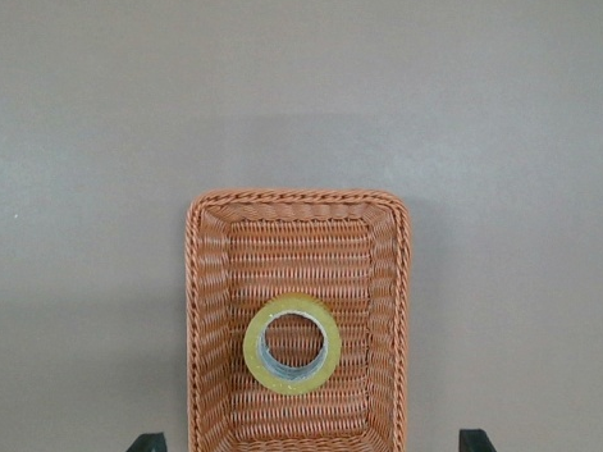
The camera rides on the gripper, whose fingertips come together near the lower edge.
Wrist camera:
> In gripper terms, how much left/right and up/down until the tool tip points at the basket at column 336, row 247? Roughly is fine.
right: 3 millimeters / up: 23 millimeters
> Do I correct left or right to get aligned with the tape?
left
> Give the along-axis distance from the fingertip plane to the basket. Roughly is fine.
445 millimeters
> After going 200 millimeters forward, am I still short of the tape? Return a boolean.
true
